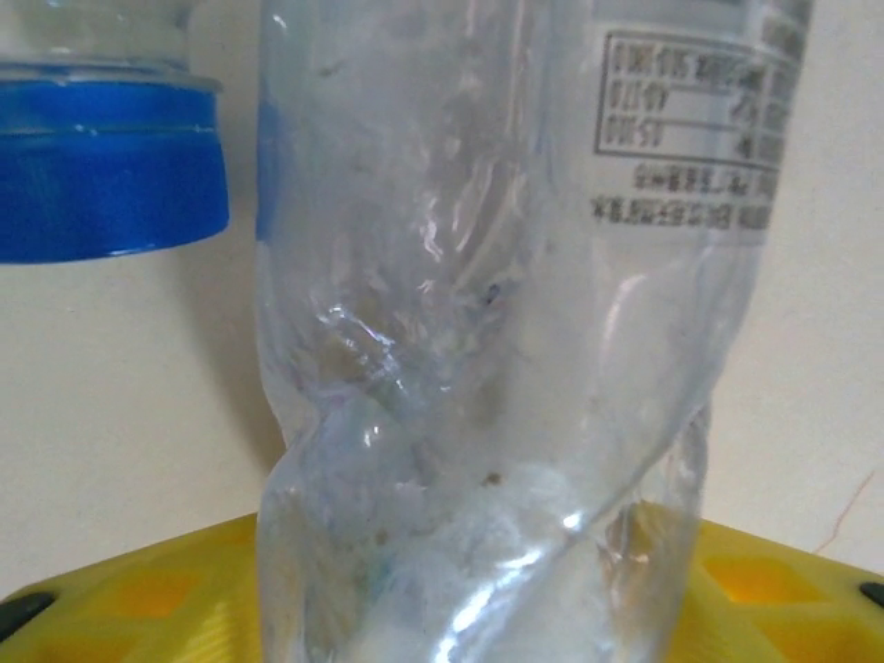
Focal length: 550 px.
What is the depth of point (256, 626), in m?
0.07
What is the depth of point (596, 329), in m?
0.10
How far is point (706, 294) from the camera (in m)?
0.10
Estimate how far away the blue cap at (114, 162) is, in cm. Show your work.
True size ≈ 1.8 cm
Opposite edges: (114, 82), (114, 254)
Apparent size = 254 - 82 = 172 px
Depth = focal length × true size / apparent size = 550 × 1.8 / 172 = 5.8 cm
